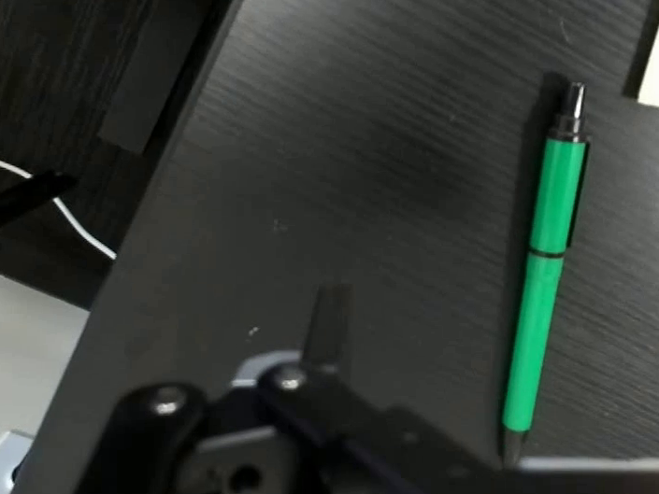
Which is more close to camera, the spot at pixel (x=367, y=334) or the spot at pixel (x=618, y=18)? It looks like the spot at pixel (x=618, y=18) is nearer.
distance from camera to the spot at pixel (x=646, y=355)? The camera is 227 millimetres from the spot at pixel (x=646, y=355).
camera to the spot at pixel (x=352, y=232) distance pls Maybe 216 millimetres.
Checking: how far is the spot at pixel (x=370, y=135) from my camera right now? Looks like 205 millimetres.
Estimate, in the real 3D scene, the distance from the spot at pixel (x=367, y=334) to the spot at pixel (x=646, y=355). Looks like 97 millimetres.
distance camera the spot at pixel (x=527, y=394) 224 millimetres from the camera.
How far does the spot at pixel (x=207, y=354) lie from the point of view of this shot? It's 233 millimetres away.
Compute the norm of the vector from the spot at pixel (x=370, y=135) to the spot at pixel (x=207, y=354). Best guess: 91 millimetres.
